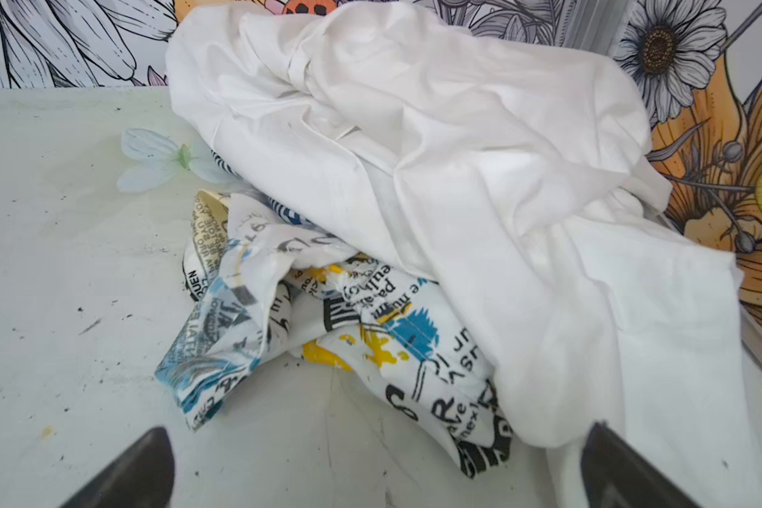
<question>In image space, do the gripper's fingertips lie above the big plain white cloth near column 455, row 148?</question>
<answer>no</answer>
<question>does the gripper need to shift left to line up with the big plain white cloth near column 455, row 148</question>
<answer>no</answer>
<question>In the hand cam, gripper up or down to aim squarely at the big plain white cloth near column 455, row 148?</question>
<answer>up</answer>
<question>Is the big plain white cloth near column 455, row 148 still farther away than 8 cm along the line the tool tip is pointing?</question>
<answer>yes</answer>
